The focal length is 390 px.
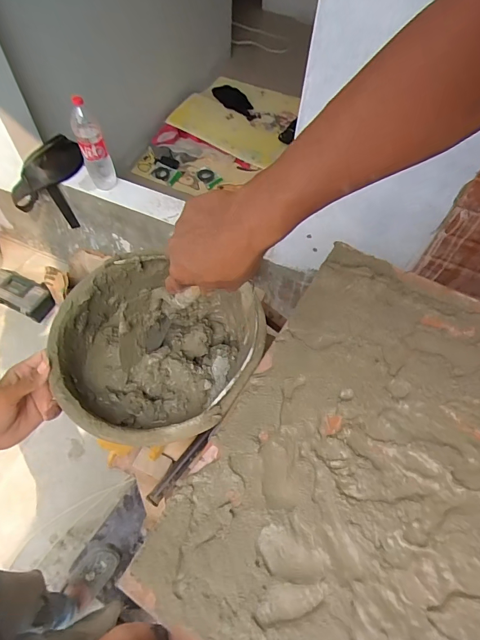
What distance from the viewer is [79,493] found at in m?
1.473

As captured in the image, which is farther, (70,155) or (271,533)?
(70,155)

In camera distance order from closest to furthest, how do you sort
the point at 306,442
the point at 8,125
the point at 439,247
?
the point at 306,442 < the point at 439,247 < the point at 8,125

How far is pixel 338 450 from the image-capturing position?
1.395 feet

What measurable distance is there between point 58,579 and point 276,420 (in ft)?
4.288

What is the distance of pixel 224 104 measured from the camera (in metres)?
2.274

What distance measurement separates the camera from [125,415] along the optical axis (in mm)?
518

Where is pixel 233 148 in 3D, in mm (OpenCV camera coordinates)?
(-37, -979, 2212)

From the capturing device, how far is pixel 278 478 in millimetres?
419

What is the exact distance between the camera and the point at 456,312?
0.503 metres

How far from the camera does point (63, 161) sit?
1400 millimetres

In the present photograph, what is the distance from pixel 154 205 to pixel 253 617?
1240mm

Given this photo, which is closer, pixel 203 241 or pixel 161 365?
pixel 203 241

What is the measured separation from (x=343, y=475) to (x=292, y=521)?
7.1 centimetres

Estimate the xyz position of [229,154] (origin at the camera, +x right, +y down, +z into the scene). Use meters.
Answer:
(-0.062, -0.941, 2.199)

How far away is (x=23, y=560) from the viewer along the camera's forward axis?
4.273 ft

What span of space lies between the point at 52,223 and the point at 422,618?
1.760 metres

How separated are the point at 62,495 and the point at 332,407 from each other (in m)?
1.385

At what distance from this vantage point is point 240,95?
7.589ft

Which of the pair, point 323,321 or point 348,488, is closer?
point 348,488

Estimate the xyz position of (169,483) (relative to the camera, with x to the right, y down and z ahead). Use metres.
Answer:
(-0.107, 0.248, 0.590)

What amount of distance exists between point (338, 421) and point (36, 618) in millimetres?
914

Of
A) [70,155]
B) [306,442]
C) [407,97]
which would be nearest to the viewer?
[407,97]
